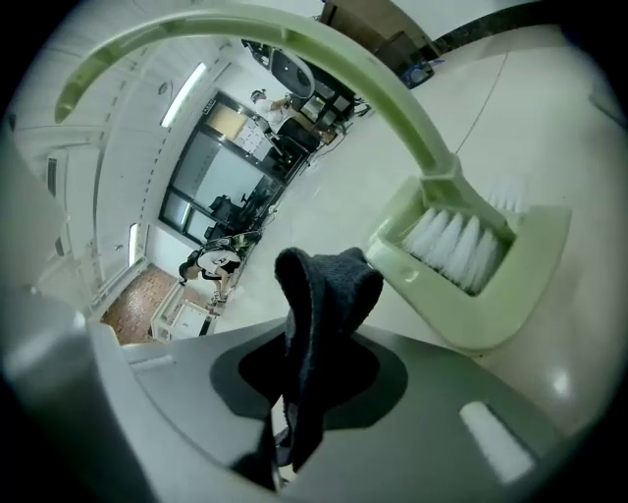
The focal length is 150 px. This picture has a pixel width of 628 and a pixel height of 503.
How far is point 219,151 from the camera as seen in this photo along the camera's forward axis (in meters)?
2.584

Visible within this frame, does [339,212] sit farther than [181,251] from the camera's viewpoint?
No

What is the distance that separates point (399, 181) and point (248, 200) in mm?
3068

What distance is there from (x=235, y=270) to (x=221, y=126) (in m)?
3.106

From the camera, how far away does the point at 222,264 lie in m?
1.527

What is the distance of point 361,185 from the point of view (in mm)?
377

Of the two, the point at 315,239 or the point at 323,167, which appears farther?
the point at 323,167

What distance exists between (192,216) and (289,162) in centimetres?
273.0

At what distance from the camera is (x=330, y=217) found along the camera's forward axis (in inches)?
16.86

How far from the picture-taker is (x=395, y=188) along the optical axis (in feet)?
0.843

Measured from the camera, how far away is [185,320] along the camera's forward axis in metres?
2.491

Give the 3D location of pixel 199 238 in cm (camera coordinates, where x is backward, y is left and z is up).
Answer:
(-331.9, 302.6, 23.6)

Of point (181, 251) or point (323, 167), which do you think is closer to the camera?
point (323, 167)

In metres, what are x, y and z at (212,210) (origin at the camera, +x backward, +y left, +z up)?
(-2.421, 1.924, 0.685)

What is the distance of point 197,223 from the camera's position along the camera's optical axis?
3151mm

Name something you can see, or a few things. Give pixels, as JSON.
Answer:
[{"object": "bristles", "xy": [460, 248]}, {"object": "handle", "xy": [324, 44]}, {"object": "cloth", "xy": [319, 315]}]

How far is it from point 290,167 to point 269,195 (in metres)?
0.793

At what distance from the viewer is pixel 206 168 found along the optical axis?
2691mm
